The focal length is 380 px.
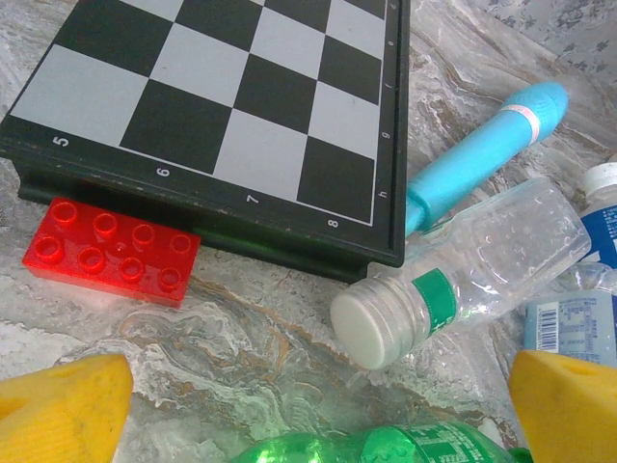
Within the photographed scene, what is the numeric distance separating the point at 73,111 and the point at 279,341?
13.8cm

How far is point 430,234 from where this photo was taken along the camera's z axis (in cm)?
21.3

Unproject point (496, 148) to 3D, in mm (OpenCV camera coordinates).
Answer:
(129, -59, 264)

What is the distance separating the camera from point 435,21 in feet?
1.171

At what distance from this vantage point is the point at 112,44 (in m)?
0.173

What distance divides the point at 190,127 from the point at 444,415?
0.202m

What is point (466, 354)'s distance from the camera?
231mm

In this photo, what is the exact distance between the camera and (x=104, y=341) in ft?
0.537

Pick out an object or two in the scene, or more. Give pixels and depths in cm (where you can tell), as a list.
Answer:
- clear white-capped bottle [463,280]
- red toy brick [111,251]: 15.9 cm

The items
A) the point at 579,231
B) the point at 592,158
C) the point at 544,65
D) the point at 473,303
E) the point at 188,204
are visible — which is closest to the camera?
the point at 188,204

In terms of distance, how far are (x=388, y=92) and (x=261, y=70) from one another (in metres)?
0.080

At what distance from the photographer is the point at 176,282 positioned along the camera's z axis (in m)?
0.161

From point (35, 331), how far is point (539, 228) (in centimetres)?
25.4

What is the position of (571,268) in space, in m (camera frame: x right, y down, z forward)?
(0.162, 0.023, 0.235)

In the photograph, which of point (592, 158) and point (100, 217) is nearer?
point (100, 217)

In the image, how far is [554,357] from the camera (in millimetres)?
82

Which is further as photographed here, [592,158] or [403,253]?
[592,158]

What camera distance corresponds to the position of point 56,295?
0.163m
